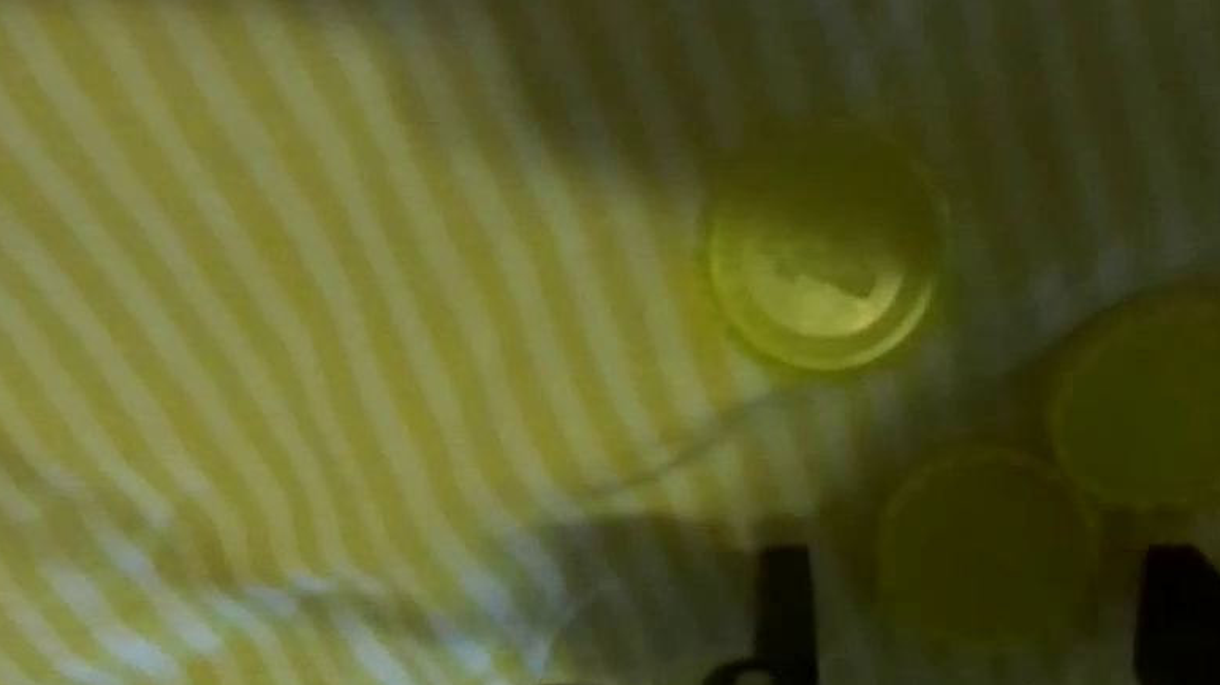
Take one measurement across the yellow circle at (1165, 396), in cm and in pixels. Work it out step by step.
Actual size ≈ 3.0 cm
Edge pixels: (1165, 293), (1165, 510)
Apparent size = 510 - 293 = 217 px
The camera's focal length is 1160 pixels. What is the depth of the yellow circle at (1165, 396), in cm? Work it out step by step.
Distance = focal length · actual size / apparent size = 1160 · 3.0 / 217 = 16.0 cm
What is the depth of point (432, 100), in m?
0.138
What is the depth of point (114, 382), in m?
0.151
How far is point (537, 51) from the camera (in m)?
0.136
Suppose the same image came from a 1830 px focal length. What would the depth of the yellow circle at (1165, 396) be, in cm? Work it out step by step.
Distance = focal length · actual size / apparent size = 1830 · 3.0 / 217 = 25.3 cm
